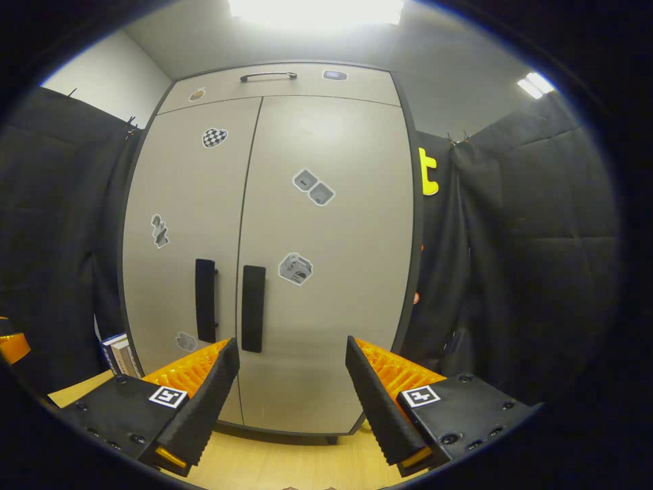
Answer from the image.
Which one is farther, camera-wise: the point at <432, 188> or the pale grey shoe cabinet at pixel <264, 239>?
The point at <432, 188>.
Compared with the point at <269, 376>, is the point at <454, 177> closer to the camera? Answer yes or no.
No.
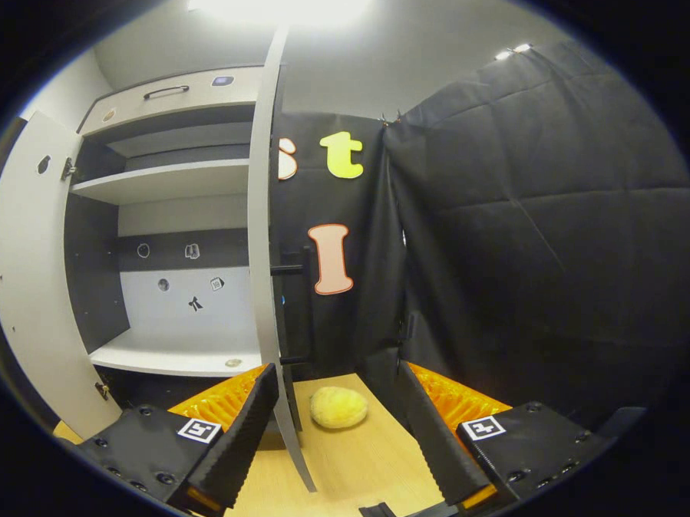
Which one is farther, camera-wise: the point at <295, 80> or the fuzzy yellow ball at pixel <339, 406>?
The point at <295, 80>.
